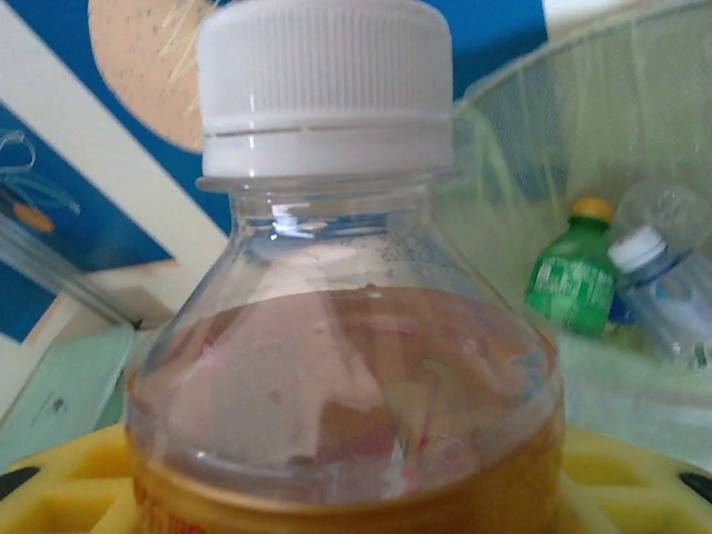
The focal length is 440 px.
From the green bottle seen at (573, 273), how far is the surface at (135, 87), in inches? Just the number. 17
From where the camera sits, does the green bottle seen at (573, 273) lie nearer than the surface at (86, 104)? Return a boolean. True
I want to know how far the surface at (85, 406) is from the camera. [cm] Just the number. 60
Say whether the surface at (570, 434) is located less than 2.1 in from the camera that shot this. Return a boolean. False
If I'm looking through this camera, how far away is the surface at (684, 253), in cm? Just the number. 30
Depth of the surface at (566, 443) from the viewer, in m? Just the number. 0.07
